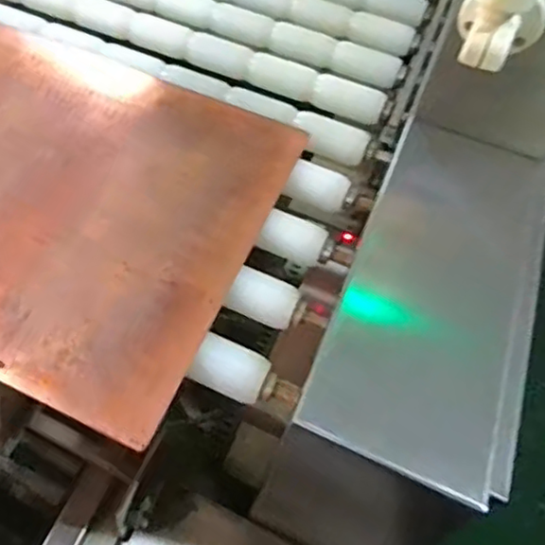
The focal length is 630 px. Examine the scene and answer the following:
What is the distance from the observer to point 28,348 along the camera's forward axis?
0.524 metres

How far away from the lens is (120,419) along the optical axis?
1.660ft

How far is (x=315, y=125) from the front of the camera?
0.752 meters

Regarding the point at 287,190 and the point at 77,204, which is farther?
the point at 287,190

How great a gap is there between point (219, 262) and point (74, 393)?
0.178 meters

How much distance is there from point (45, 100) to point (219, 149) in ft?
0.711

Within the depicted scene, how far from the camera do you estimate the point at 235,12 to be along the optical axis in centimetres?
85.0

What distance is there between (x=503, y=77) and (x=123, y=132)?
1.310 feet

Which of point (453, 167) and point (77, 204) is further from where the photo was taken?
point (453, 167)

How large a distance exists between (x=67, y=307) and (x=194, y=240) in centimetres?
13.6

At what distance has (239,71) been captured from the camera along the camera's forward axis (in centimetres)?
81.5

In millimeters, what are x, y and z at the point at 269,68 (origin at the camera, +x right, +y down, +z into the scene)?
(-5, -269, 806)

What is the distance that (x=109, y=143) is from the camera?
2.173 ft

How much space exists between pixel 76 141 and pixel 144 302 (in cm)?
21.4

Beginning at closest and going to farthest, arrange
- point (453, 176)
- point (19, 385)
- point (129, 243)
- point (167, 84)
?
point (19, 385) → point (129, 243) → point (453, 176) → point (167, 84)

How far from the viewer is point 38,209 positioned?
60.0 cm

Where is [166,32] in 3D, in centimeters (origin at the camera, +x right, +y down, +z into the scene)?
(-14.5, -32.8, 81.7)

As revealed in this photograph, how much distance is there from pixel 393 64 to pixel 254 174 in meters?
0.301

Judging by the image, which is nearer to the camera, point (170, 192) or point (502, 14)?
point (502, 14)

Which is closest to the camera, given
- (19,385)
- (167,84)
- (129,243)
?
(19,385)

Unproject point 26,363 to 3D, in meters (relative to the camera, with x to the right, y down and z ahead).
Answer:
(-0.206, 0.075, 0.517)

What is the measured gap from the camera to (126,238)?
597mm

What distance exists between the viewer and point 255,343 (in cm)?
92.8
